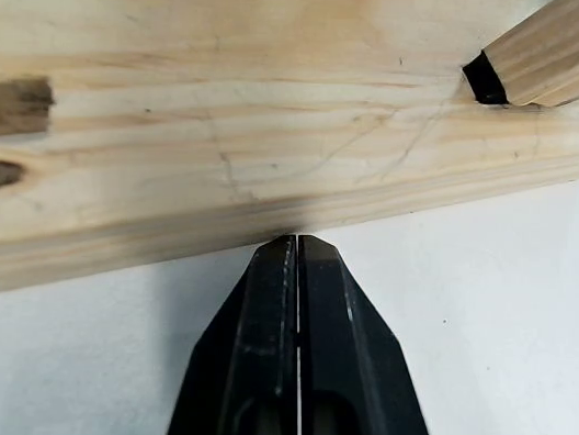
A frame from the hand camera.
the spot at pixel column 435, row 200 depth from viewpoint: 10.9 cm.
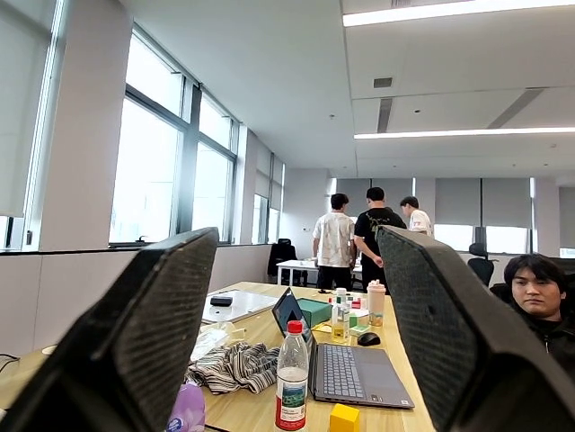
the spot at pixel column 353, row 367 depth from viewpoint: 83.6 cm.
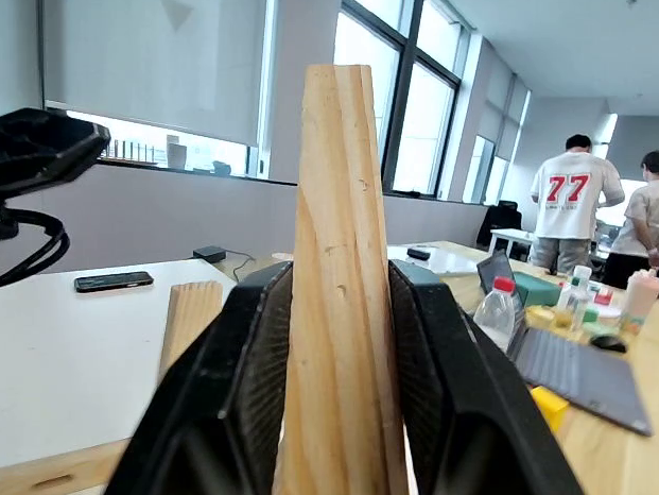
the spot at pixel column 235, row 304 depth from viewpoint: 7.1 cm.
